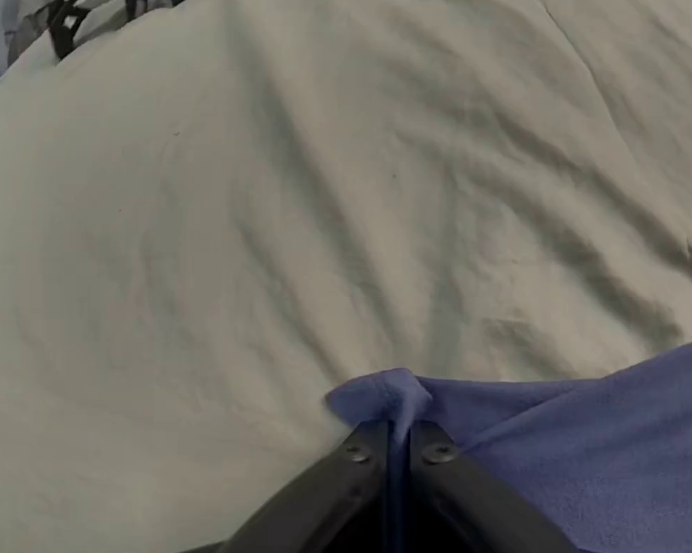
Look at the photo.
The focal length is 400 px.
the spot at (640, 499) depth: 7.8 centimeters
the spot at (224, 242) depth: 14.1 centimeters
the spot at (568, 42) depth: 15.6 centimeters
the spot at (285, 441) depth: 10.2 centimeters
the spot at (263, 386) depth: 11.1 centimeters
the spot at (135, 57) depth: 27.4 centimeters
